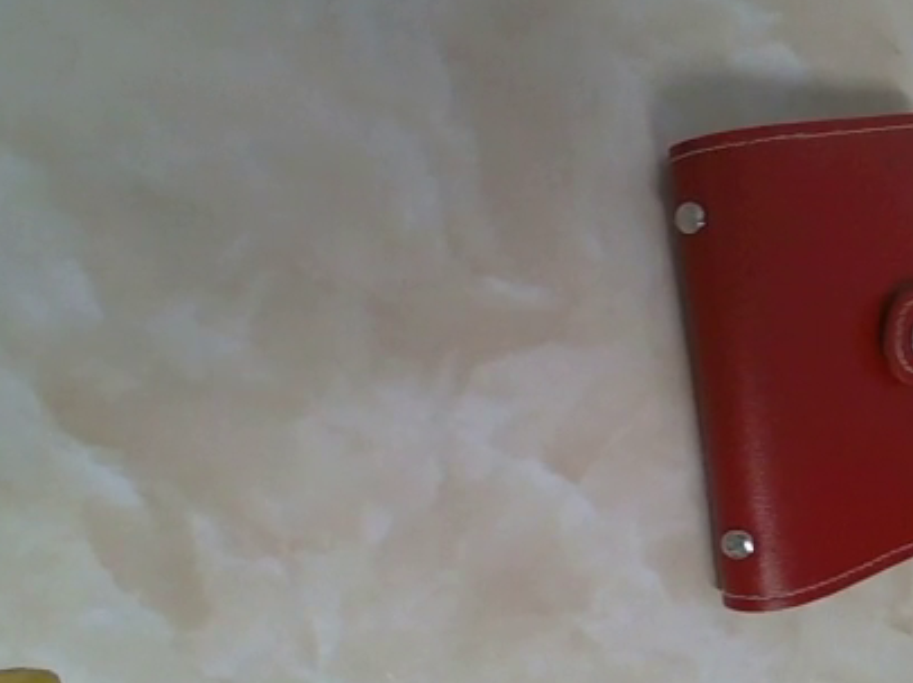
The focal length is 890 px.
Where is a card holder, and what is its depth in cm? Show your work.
Pixel: (828, 358)
Edge pixels: (807, 121), (869, 575)
Size in the image = √((869 − 807)² + (575 − 121)²) = 458 px
Physical size ≈ 10.4 cm
Distance = focal length × physical size ÷ size in the image = 890 × 10.4 ÷ 458 = 20.2 cm
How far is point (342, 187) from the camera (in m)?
0.17
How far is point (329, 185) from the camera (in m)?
0.17
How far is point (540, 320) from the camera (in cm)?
18.8
